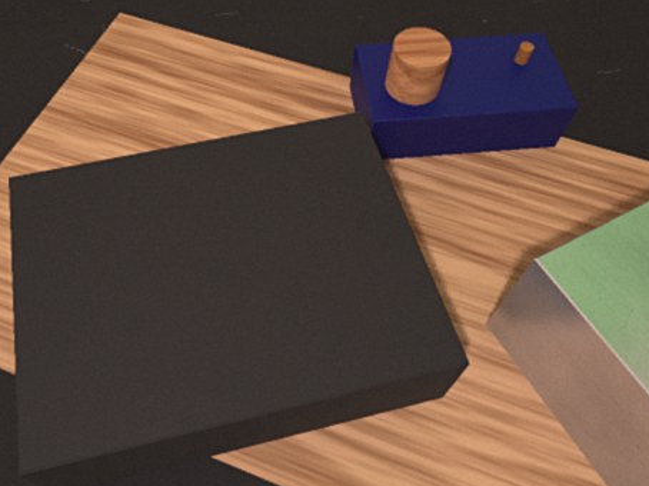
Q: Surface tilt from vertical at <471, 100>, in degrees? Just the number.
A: 90
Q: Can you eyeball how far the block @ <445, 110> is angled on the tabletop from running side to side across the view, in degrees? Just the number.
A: 8
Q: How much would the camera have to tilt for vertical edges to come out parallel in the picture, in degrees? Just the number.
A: 59
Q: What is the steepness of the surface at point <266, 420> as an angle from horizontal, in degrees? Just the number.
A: 89
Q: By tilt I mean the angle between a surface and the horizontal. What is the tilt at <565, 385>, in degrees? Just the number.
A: 90
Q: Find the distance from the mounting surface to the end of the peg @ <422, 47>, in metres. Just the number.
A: 0.02
